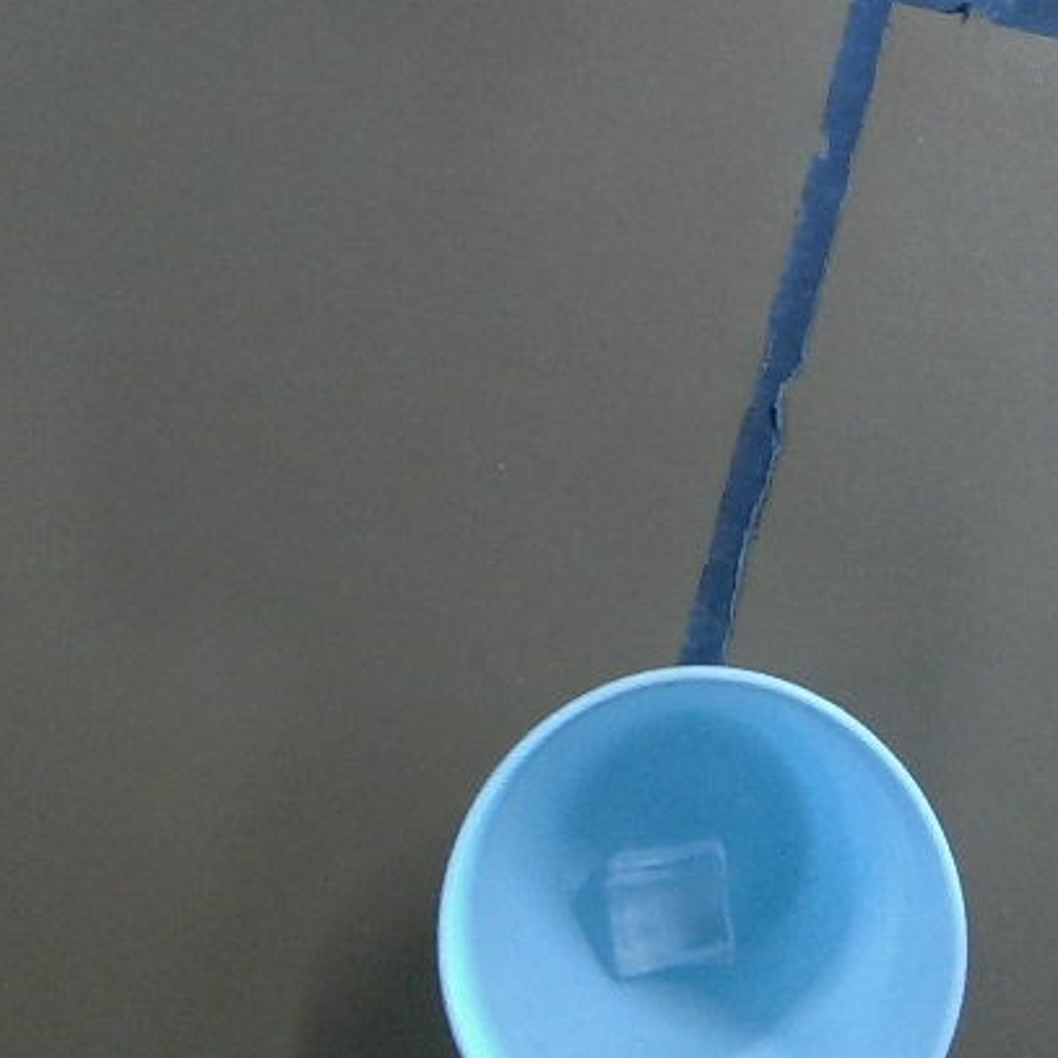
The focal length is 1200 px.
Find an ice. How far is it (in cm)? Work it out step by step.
Pixel: (666, 892)
Edge pixels: (609, 915), (726, 902)
Apparent size = √((726 − 609)² + (915 − 902)²) = 118 px
Real size ≈ 2.4 cm
Distance = focal length × real size ÷ apparent size = 1200 × 2.4 ÷ 118 = 24.4 cm
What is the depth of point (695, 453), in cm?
26.8
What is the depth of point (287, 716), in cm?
26.0
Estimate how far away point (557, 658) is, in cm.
26.1
